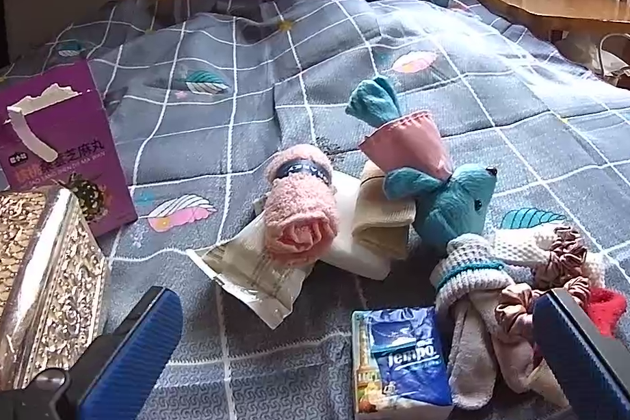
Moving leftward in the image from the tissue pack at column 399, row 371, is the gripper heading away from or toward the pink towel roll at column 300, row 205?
toward

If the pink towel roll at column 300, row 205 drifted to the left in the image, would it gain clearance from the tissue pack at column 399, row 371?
yes

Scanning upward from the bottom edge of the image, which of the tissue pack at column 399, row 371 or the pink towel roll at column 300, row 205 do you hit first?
the tissue pack

